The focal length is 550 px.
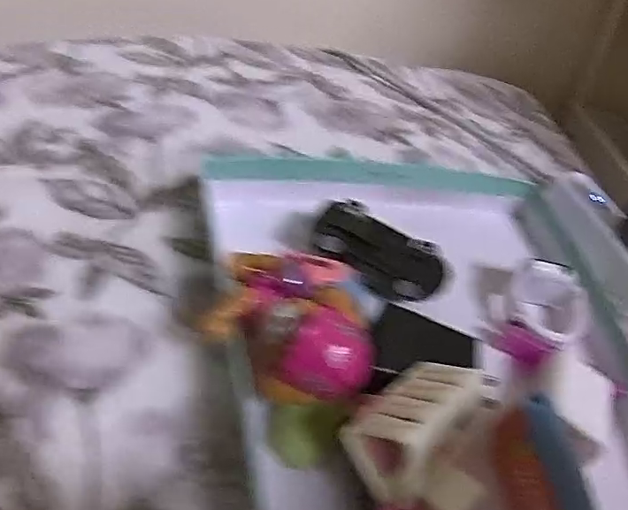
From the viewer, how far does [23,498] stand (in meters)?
0.171

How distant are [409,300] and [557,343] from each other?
0.292 feet

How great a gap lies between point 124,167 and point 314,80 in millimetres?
200

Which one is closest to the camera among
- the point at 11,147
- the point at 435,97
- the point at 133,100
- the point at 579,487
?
the point at 579,487

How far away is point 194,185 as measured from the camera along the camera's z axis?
0.320 metres

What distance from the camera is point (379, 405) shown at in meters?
0.192

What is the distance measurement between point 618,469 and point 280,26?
1.505ft

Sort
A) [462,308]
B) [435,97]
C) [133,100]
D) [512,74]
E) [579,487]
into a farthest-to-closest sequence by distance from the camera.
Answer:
[512,74], [435,97], [133,100], [462,308], [579,487]

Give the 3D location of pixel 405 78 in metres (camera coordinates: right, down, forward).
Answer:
(0.095, -0.171, 0.502)

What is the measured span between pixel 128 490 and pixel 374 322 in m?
0.125

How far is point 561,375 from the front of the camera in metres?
0.243

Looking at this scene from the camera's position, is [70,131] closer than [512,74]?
Yes

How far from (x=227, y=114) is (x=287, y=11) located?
186 millimetres

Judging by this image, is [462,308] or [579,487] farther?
[462,308]

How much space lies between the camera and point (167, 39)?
471 millimetres

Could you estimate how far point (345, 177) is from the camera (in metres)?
0.324

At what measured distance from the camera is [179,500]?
187mm

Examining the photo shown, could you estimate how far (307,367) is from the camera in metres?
0.184

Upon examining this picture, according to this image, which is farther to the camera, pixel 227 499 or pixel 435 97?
pixel 435 97

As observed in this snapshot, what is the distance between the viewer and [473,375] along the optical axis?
19.2 cm

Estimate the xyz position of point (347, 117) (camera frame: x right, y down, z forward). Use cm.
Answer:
(3.0, -10.7, 41.6)

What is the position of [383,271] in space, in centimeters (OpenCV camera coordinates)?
(3.4, 0.7, 26.5)

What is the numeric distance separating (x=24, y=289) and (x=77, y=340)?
0.045 metres
